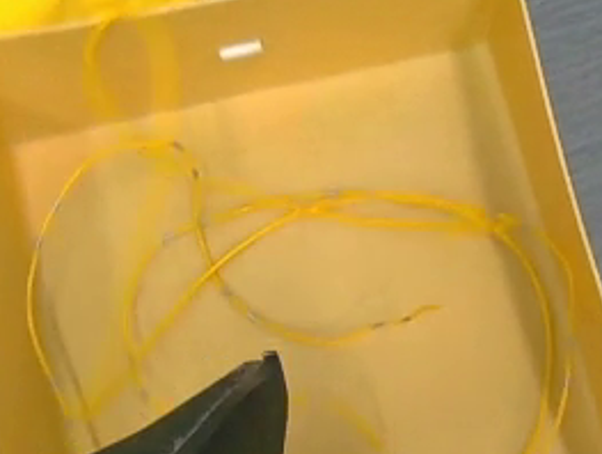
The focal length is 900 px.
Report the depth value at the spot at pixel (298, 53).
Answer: 0.323 m
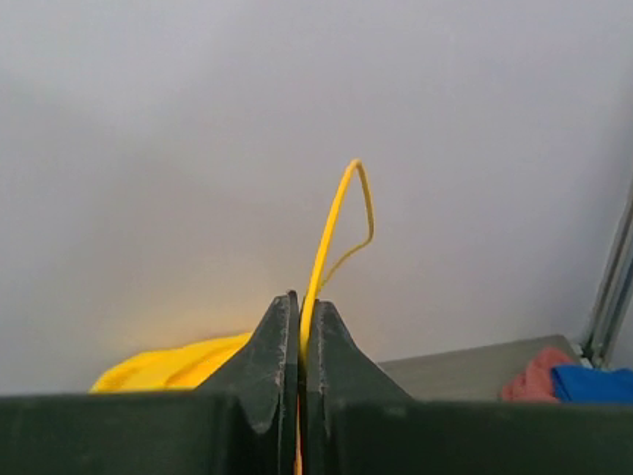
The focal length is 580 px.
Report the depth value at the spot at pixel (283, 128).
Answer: 0.582 m
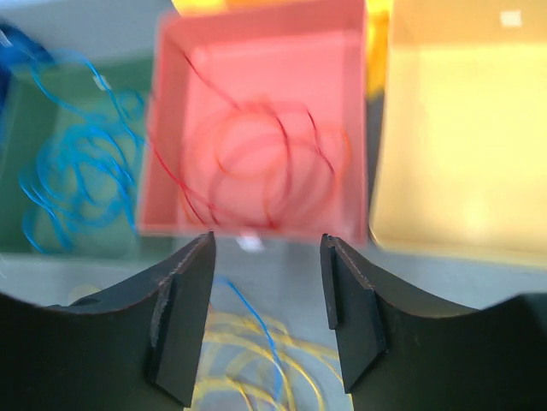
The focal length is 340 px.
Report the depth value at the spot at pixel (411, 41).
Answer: 0.303 m
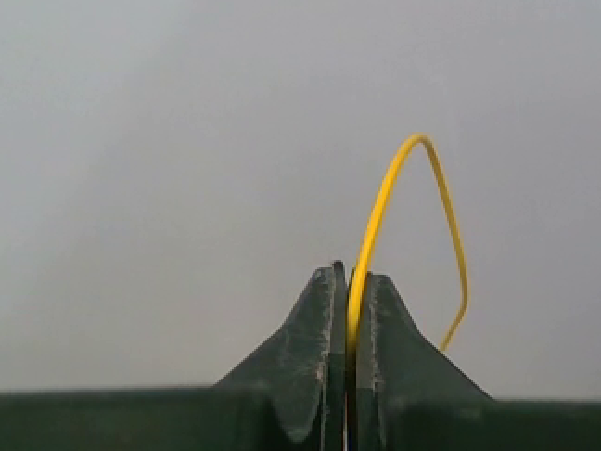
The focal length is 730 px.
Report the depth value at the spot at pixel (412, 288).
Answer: 0.526 m
